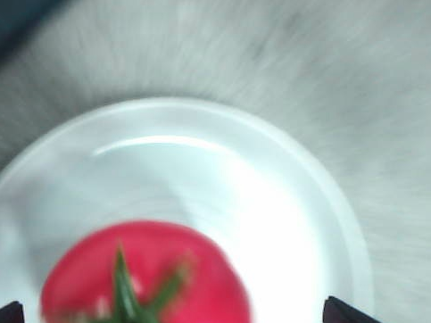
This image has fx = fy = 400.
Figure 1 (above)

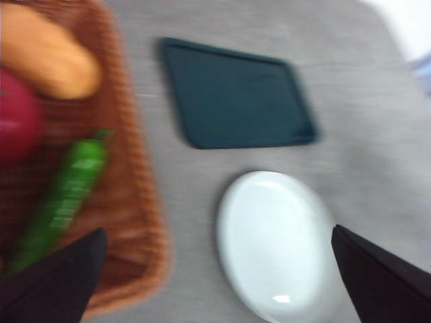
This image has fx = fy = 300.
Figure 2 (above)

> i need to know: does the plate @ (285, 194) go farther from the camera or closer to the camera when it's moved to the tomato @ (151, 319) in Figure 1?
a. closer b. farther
a. closer
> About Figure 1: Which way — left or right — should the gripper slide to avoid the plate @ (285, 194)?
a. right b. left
b. left
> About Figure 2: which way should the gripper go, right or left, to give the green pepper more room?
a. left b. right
b. right
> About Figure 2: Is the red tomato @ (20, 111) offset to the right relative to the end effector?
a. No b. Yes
a. No
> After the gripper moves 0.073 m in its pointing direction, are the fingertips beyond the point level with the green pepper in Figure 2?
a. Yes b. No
b. No
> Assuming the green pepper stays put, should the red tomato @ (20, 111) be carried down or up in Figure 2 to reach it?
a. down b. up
a. down
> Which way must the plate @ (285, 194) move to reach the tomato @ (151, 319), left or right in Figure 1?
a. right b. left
b. left
